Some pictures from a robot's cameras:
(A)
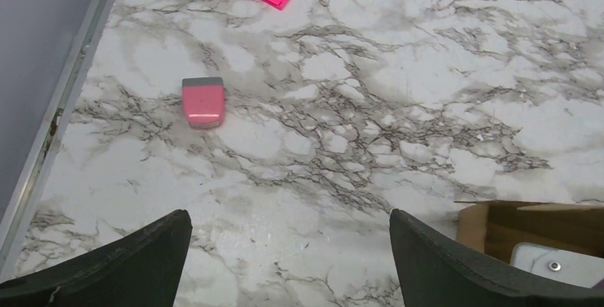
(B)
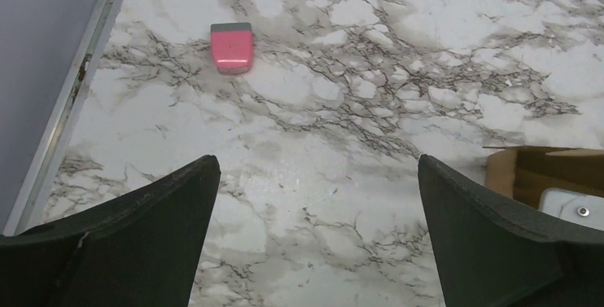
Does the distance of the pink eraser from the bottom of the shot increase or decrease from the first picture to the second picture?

increase

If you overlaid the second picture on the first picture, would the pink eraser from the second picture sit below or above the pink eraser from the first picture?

above

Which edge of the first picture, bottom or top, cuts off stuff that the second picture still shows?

bottom

